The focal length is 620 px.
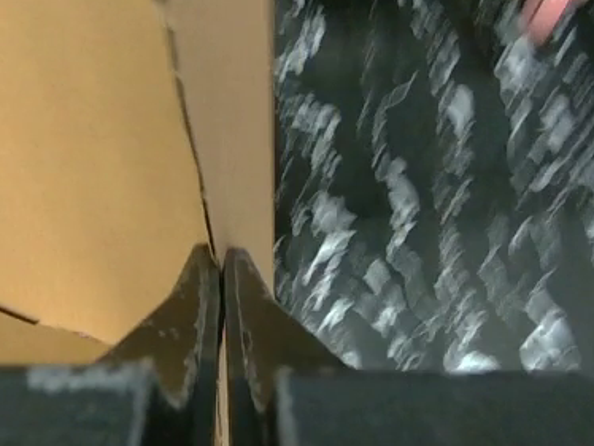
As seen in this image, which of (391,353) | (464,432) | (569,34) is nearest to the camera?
(464,432)

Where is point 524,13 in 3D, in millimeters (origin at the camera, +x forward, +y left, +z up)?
(457, -163, 152)

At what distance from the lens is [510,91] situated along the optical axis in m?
0.485

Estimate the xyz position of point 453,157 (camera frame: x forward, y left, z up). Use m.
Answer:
(0.477, -0.115, 0.049)

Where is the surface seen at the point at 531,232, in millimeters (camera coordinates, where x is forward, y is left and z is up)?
(477, -170, -6)

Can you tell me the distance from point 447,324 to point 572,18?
0.256m

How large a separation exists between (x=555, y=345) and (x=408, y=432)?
0.477 meters

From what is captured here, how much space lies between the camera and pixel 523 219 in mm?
477

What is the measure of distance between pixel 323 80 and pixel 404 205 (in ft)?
0.369

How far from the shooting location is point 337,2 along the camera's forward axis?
482 mm

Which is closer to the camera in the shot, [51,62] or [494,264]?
[51,62]

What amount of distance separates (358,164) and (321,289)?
97 millimetres

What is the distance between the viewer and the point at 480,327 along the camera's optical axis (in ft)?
1.532

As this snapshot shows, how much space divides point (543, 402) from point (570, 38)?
0.521m

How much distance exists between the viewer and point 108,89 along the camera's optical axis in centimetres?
19.5

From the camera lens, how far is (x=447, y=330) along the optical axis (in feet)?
1.526

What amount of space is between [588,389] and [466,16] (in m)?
0.496

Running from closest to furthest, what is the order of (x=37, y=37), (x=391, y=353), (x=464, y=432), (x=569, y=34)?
(x=464, y=432) < (x=37, y=37) < (x=391, y=353) < (x=569, y=34)

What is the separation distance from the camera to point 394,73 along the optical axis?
0.480m

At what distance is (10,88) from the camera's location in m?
0.207

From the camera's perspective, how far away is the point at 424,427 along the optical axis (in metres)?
0.033

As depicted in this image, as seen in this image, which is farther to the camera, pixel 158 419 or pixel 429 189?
pixel 429 189

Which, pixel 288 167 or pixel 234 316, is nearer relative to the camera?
pixel 234 316
